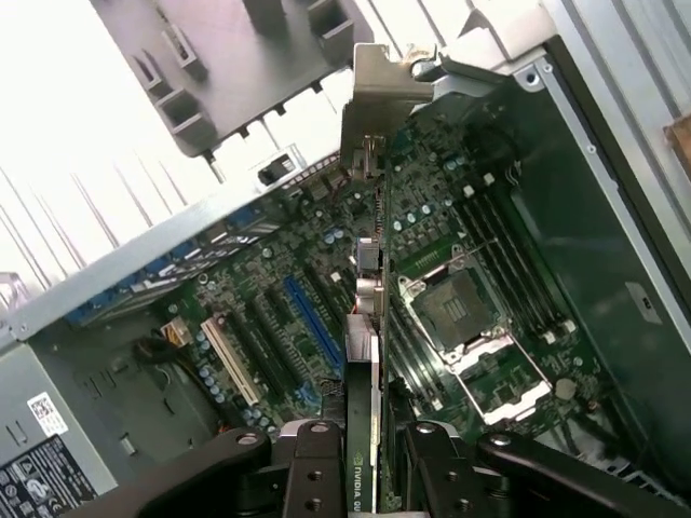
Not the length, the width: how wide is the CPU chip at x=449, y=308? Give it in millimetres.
About 56 mm.
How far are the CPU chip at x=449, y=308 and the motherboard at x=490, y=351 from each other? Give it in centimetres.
About 5.2 cm.
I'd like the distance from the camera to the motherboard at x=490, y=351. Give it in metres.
About 0.374 m.
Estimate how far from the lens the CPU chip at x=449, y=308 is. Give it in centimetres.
About 38.2 cm.
